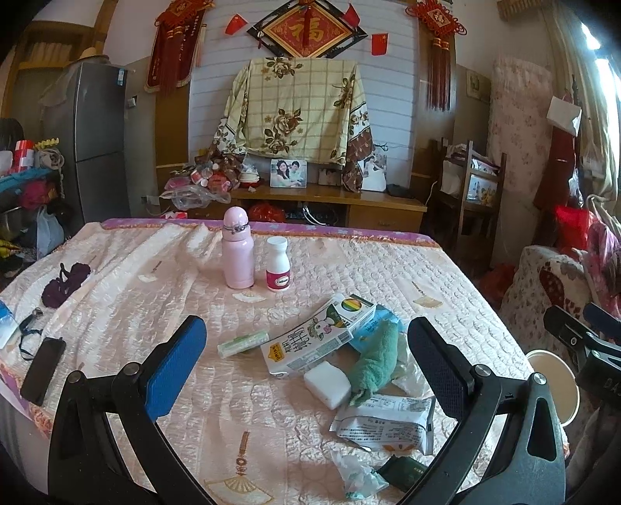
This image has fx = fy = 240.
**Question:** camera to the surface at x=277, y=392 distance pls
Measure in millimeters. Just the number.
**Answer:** 282

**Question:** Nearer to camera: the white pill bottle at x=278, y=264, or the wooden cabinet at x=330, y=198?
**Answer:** white pill bottle

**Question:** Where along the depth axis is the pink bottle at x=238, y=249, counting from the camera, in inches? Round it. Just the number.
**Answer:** 18

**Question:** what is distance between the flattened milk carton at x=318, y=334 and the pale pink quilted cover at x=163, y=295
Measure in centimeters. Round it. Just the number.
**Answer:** 35

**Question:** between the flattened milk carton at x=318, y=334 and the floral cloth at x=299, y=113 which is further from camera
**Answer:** floral cloth

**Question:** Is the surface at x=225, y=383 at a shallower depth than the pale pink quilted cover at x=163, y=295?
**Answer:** yep

